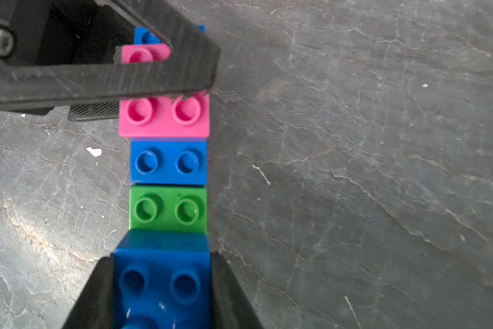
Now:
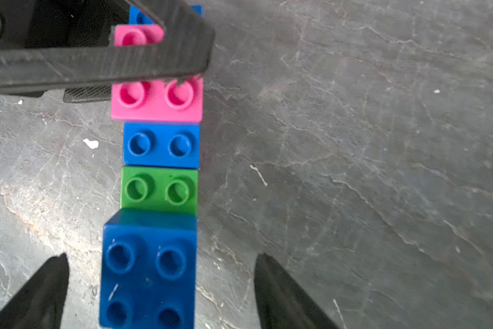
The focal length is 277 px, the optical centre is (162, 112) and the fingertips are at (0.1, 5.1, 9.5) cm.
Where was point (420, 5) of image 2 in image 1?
[401, 8]
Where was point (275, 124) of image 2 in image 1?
[274, 124]
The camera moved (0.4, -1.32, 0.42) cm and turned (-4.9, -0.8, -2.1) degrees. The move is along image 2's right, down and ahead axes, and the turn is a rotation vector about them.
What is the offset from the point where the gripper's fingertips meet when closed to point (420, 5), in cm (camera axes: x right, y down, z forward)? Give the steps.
In image 1: (401, 8)
Lens distortion: small
With the camera's turn undone = (401, 8) rotated by (4.9, 0.8, 2.1) degrees = (421, -12)
Parallax in y = -12 - 5 = -17 px
Pixels from centre = -12 - 112 = -124 px
Depth = (focal length · move down - pixels from centre · move ahead) / parallax = (277 · (-1.32) - (-124) · 0.42) / (-17) = (-365.64 - (-52.08)) / (-17) = -313.56 / (-17) = 18.4 cm
Right of the camera ≈ 17.3 cm
Down from the camera ≈ -6.7 cm
Offset = (right, down, depth) - fingertips = (17.3, -6.7, 18.4) - (0.1, 5.1, 9.5) = (17.2, -11.8, 8.9) cm
Is that point where the fingertips would close? no
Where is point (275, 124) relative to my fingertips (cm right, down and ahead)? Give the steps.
In image 1: (274, 124)
Lens distortion: small
With the camera's turn undone = (274, 124) rotated by (4.9, 0.8, 2.1) degrees = (278, 104)
Parallax in y = 104 - 124 = -20 px
Pixels from centre = 104 - 112 = -8 px
Depth = (focal length · move down - pixels from centre · move ahead) / parallax = (277 · (-1.32) - (-8) · 0.42) / (-20) = (-365.64 - (-3.36)) / (-20) = -362.28 / (-20) = 18.1 cm
Right of the camera = (x - centre x) · depth / focal length = (275 - 162) · 18.1 / 277 = 7.4 cm
Down from the camera = (y - centre y) · depth / focal length = (124 - 112) · 18.1 / 277 = 0.8 cm
Offset = (right, down, depth) - fingertips = (7.4, 0.8, 18.1) - (0.1, 5.1, 9.5) = (7.3, -4.3, 8.6) cm
Is that point where the fingertips would close? no
